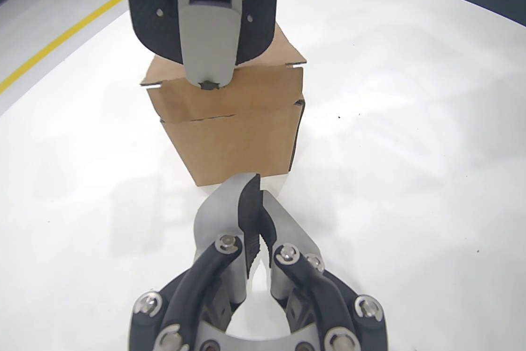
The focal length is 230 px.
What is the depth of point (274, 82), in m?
0.123
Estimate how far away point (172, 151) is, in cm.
21.0
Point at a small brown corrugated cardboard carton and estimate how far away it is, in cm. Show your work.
Location: (242, 127)
Edges: (164, 128), (301, 94)
Apparent span = sqrt((301 - 164)**2 + (128 - 94)**2) = 141 px
Physical span ~ 8.5 cm
Depth = focal length * physical span / apparent span = 230 * 8.5 / 141 = 13.9 cm
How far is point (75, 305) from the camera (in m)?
0.158
